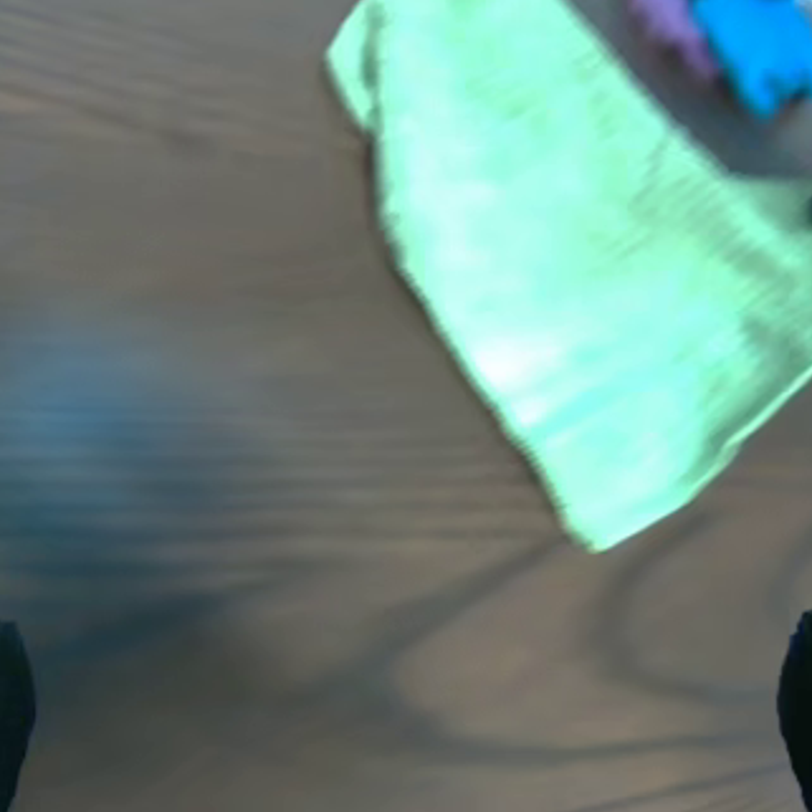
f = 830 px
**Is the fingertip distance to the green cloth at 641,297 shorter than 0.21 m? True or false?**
false

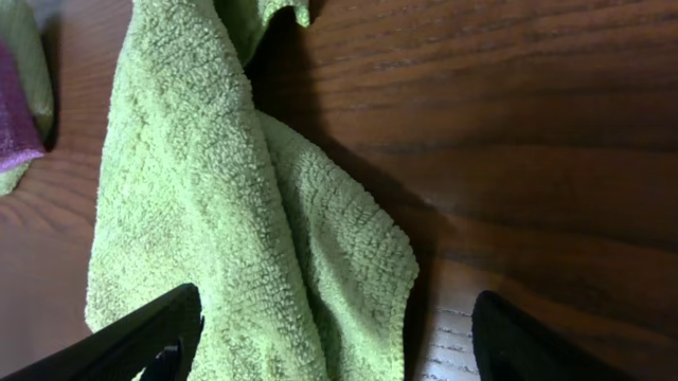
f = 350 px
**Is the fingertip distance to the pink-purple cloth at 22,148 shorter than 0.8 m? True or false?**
true

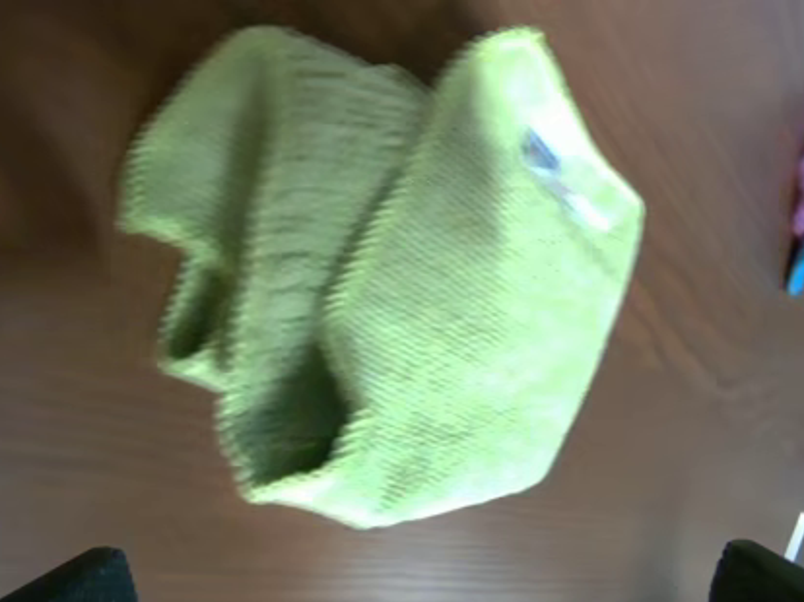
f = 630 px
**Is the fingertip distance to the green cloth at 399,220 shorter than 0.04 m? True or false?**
false

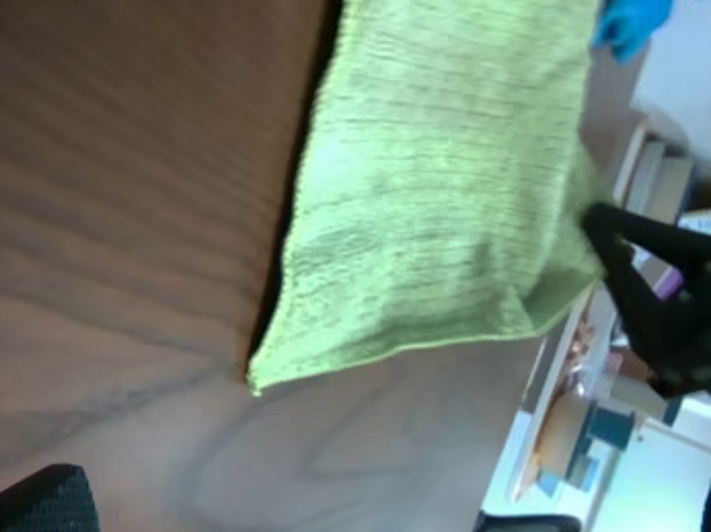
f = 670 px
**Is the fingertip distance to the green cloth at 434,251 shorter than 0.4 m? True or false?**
true

